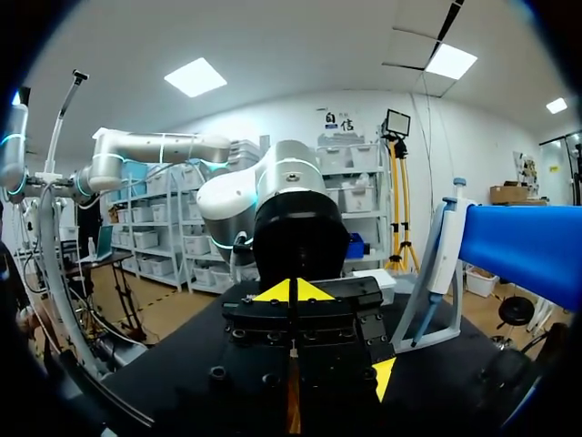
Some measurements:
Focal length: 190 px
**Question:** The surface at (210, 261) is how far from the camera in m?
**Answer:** 2.40 m

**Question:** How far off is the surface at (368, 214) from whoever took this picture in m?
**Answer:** 1.66 m

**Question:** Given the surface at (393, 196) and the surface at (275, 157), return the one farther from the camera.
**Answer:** The surface at (393, 196)

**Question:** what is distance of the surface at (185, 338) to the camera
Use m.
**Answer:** 0.32 m

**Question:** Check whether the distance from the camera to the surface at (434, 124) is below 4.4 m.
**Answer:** Yes

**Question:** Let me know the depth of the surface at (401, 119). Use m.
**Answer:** 1.37 m

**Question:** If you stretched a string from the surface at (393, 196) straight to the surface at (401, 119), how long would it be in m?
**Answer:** 0.71 m

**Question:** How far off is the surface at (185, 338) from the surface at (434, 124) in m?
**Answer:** 3.20 m

